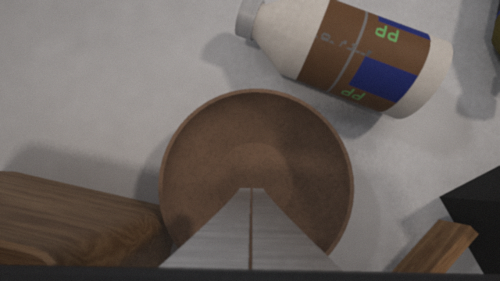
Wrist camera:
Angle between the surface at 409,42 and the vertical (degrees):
85
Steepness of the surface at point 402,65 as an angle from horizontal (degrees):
25
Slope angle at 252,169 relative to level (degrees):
0
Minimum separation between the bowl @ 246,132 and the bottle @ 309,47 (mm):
21
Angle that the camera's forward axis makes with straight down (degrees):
10
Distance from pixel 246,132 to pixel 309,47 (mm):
78
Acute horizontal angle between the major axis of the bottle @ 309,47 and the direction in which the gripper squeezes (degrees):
21
